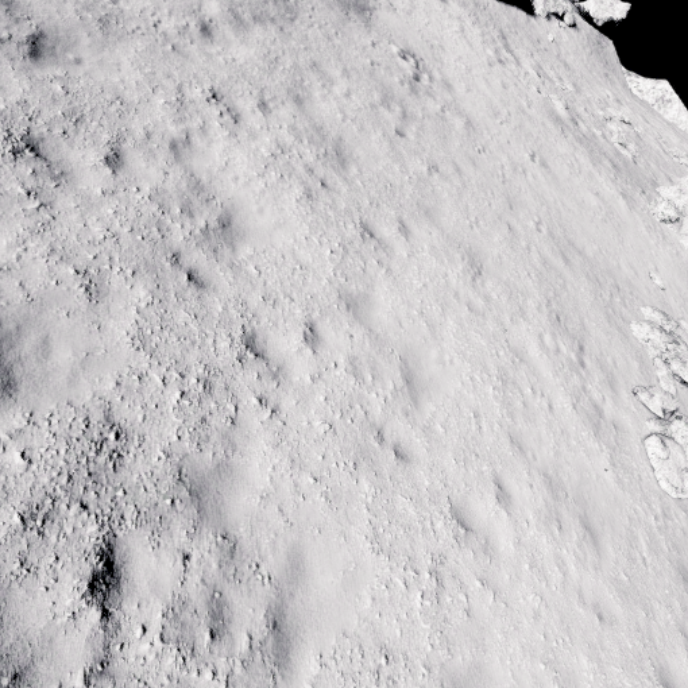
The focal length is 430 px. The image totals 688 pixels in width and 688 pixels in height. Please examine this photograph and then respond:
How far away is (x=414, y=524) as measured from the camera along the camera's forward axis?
643cm

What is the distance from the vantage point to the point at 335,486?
6080 millimetres

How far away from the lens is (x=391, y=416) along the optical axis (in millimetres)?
7163

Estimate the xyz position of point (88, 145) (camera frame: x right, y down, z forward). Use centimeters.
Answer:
(-393, -306, 641)

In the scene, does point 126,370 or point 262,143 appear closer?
point 126,370

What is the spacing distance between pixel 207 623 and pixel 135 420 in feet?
7.59

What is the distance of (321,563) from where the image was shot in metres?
5.51

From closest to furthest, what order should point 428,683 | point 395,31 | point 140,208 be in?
1. point 428,683
2. point 140,208
3. point 395,31

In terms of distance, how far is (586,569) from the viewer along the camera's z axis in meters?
7.56

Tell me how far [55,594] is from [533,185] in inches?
630

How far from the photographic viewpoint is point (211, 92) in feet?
28.7

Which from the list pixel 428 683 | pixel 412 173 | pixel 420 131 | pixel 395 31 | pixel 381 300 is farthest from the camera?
pixel 395 31

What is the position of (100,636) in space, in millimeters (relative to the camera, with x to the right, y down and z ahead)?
(-2256, 2694, 4036)

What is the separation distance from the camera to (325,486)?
6009 mm

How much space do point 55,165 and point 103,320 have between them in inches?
100

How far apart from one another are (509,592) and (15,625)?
616 cm

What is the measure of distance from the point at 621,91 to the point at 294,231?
36.1 meters

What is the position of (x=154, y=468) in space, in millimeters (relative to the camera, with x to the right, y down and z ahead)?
(-2173, 1420, 4935)

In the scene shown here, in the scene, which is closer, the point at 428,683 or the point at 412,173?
the point at 428,683

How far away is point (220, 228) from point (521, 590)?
7437mm

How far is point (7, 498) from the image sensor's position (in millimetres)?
4070

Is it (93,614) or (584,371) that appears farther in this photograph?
(584,371)

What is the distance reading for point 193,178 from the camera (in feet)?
24.2
